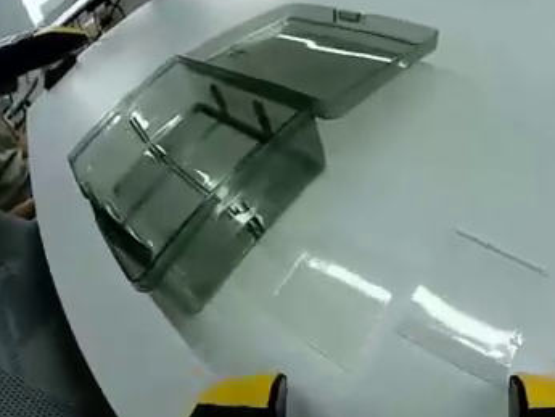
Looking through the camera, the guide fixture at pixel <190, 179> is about 22.6 centimeters away.
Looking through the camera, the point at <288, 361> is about 13.9 centimeters away.
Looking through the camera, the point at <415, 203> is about 15.9 centimeters away.
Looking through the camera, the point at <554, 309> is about 10.4 centimeters away.
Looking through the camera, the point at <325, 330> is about 14.0 centimeters away.
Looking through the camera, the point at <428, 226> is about 15.0 centimeters away.
